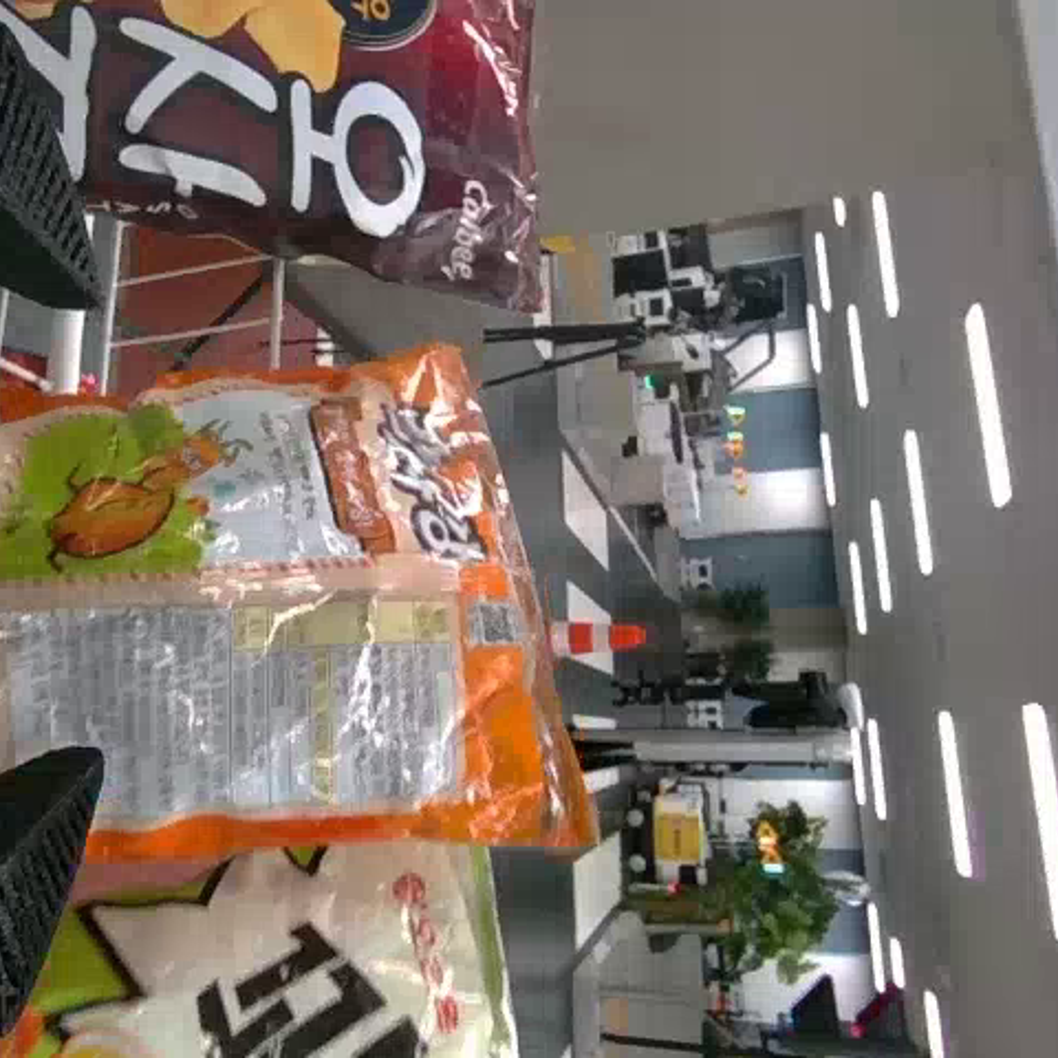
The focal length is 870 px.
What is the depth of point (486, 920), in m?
0.26
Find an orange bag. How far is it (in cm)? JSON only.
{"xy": [250, 583], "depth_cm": 21.9}
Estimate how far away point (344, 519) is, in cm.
23.0
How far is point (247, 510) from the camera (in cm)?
22.3
